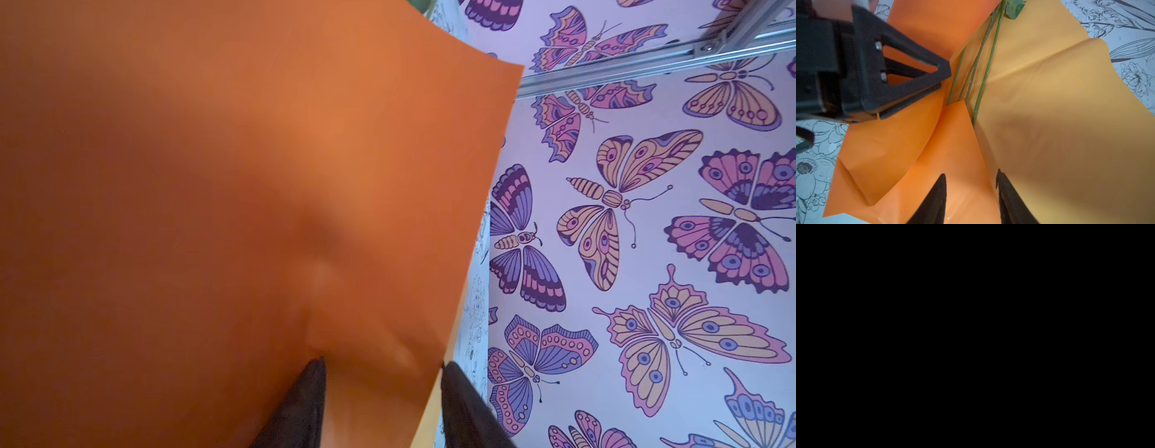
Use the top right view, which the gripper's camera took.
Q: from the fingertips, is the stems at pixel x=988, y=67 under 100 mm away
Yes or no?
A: no
